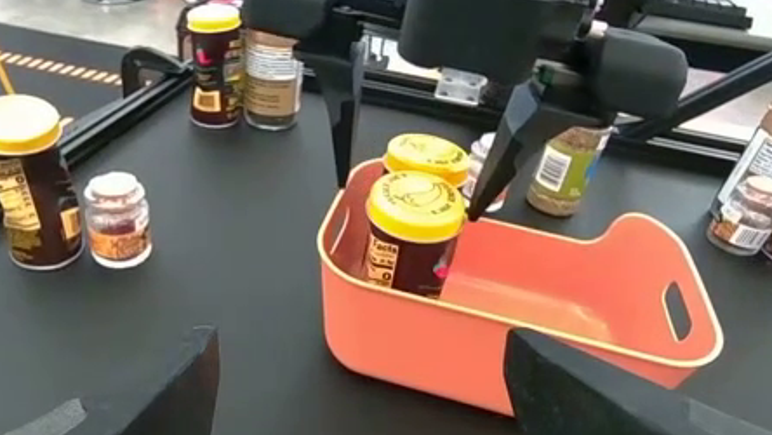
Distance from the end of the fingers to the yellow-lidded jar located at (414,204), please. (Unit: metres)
0.181
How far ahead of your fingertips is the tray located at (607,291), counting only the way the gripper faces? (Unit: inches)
9.9
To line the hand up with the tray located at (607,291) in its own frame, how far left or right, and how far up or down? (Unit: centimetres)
18.9 right, 9.0 down
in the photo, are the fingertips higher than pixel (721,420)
yes
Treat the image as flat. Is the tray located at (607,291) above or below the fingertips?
above
